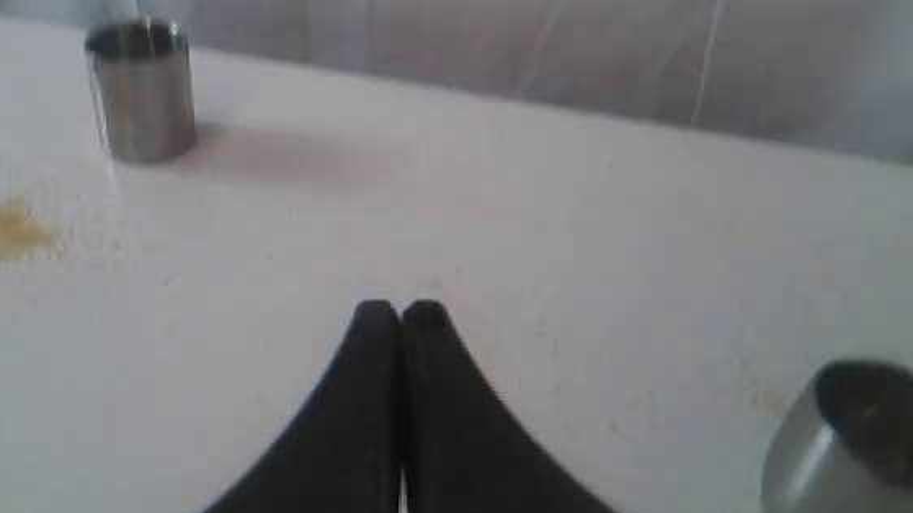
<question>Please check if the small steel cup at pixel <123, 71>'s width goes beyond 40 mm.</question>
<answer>Yes</answer>
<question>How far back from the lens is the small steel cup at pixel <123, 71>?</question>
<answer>Approximately 0.561 m.</answer>
